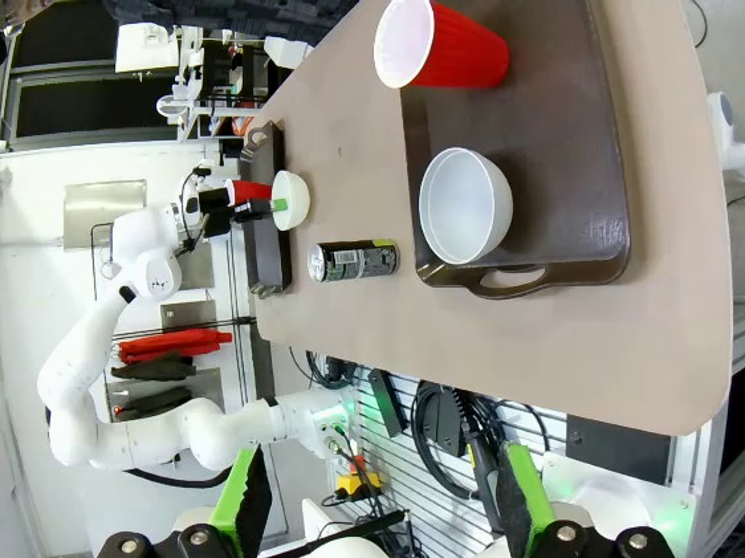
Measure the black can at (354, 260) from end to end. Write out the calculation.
Actual size: about 12.1 cm
Edges: (307, 263), (397, 258)
Size in pixels = sqrt((397 - 307)^2 + (263 - 258)^2) = 90 px
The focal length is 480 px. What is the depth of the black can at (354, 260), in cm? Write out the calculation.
Distance from the camera = focal length * actual size / size in pixels = 480 * 12.1 / 90 = 64.5 cm
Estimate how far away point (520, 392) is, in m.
0.48
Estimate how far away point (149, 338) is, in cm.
403.4
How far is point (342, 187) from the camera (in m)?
0.76
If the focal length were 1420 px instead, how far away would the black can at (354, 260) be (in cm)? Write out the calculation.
Distance from the camera = focal length * actual size / size in pixels = 1420 * 12.1 / 90 = 190.9 cm
